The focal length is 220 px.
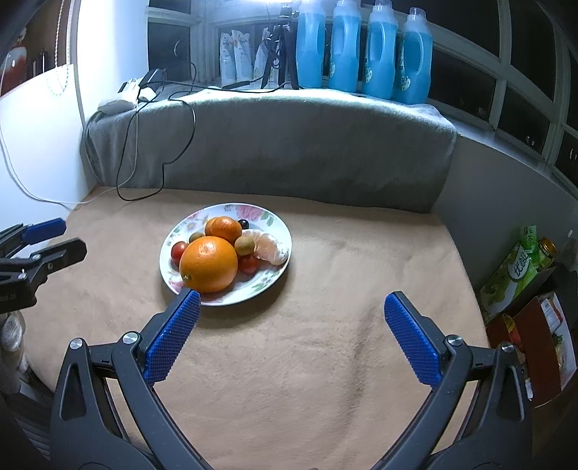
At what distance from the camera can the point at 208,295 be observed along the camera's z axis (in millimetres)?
230

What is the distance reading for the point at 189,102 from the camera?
12.29 inches

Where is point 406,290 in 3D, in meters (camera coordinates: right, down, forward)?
(0.151, 0.080, 0.254)

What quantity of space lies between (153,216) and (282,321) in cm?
31.3

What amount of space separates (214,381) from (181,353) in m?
0.049

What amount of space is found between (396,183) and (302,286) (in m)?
0.240

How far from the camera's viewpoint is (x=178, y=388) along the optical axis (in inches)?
6.23

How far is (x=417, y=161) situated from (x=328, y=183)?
162mm

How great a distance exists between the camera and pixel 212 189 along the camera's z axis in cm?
42.7

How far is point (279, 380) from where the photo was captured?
0.176m

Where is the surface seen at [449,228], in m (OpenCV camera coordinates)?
(0.340, 0.000, 0.389)

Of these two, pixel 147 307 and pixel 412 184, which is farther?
pixel 412 184

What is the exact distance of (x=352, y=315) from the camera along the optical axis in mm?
232

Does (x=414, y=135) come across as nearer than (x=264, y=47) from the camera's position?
Yes

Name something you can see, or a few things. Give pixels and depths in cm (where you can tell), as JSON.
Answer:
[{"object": "tan cloth-covered table", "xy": [325, 362], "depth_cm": 19.0}, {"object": "smaller mandarin", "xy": [226, 229], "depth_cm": 26.5}, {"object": "dark round fruit", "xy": [244, 224]}, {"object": "floral plate", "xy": [264, 217], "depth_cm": 32.9}, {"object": "green tea carton", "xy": [517, 271]}, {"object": "large orange", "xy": [208, 264], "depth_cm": 21.7}]

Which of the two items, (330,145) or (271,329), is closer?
(271,329)

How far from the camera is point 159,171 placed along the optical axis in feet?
1.349

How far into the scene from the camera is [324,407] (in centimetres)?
15.4
